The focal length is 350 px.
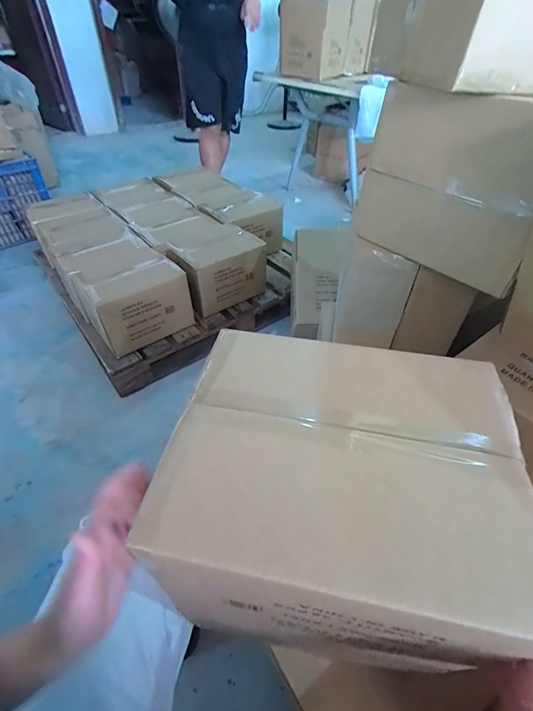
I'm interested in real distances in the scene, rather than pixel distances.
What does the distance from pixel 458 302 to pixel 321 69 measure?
82.15 inches

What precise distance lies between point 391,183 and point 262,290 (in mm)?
870

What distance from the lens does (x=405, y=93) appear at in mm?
525

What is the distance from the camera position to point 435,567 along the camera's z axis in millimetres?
248

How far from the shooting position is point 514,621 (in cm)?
22.4

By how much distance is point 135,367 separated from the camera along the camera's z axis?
120.4 centimetres

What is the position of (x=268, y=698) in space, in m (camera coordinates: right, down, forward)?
(0.003, 0.663, 0.673)

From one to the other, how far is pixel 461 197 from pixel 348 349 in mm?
347

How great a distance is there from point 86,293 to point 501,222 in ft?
3.610

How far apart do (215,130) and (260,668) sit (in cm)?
253.2

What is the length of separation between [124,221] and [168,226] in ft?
0.620

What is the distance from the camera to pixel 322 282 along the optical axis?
1.155 m

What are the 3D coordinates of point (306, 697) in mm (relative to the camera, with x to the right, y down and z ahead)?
(50, 426, 433)

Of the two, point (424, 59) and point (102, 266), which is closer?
point (424, 59)

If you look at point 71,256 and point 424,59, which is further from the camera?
point 71,256

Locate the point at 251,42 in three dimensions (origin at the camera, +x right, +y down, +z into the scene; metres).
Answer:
(-0.091, -1.866, 2.067)

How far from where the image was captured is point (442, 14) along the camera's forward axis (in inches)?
17.23

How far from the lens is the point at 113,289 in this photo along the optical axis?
1.143 meters

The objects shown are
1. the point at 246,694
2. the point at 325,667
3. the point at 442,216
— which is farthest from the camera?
the point at 246,694

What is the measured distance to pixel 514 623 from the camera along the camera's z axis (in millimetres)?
224

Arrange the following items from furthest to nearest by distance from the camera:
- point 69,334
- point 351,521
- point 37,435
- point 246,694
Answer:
point 69,334 → point 37,435 → point 246,694 → point 351,521

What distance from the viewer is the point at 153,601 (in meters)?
0.415

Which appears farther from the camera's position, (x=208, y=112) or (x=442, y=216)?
(x=208, y=112)
